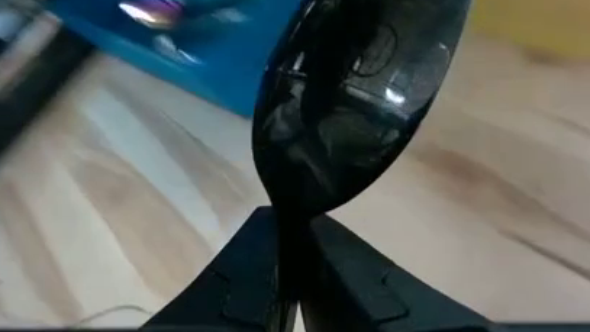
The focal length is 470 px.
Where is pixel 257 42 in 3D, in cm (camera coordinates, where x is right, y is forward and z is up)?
(-2.1, 26.0, 6.9)

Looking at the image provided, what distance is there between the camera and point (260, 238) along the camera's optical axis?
0.087 metres

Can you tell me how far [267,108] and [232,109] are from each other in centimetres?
21.3

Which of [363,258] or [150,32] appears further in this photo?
[150,32]

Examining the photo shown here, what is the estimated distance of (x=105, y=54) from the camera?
1.451 ft

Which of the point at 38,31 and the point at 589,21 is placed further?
the point at 38,31

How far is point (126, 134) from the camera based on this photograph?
35.9 centimetres

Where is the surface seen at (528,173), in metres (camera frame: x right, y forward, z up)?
(0.098, 0.210, -0.003)

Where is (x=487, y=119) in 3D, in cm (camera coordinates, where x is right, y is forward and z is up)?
(9.0, 23.0, 2.2)

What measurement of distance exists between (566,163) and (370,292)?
0.171 metres

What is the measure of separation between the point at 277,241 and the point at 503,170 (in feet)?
0.524

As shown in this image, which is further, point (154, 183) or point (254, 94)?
point (154, 183)

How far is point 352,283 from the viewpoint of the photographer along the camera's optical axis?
71mm

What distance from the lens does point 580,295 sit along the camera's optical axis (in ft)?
0.594

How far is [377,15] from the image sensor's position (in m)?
0.083

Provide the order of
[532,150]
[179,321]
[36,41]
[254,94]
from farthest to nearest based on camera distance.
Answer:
[36,41] > [254,94] > [532,150] > [179,321]

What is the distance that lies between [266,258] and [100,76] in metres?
0.402

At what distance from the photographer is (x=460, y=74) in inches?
9.80

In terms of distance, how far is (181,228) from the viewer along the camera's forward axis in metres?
0.285

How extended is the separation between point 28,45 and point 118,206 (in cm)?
29.0

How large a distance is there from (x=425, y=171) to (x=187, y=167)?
0.504 feet

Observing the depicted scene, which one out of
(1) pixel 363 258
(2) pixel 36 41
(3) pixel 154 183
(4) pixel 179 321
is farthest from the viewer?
(2) pixel 36 41

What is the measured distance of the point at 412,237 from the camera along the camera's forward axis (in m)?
0.219
